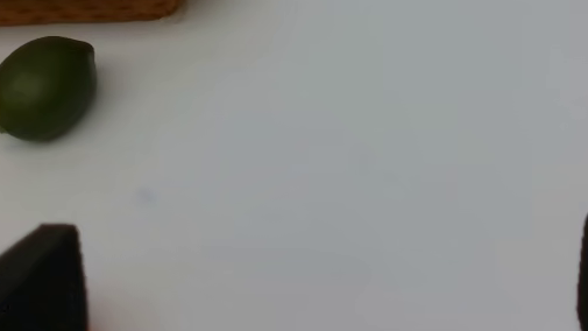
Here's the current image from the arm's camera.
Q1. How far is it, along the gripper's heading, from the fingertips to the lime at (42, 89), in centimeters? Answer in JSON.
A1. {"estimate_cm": 30.8}

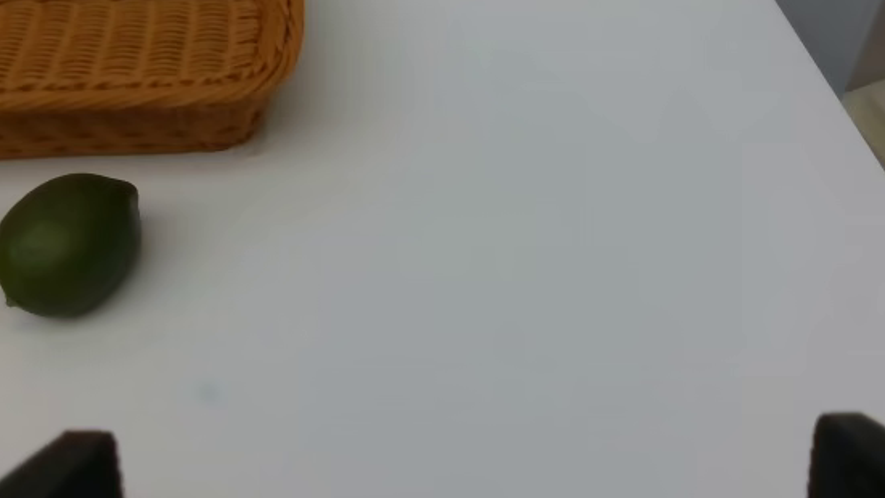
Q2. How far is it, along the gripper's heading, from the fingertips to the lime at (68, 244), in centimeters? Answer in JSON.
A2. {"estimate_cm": 30.9}

